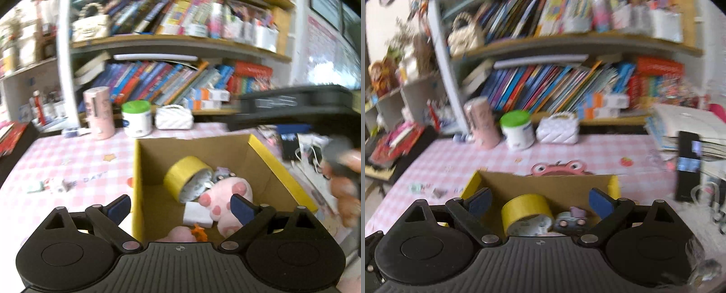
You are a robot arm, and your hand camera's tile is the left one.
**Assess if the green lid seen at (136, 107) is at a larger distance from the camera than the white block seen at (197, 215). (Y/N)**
Y

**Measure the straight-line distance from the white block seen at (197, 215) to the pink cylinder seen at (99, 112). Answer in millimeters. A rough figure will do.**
401 mm

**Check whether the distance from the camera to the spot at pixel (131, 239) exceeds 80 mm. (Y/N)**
N

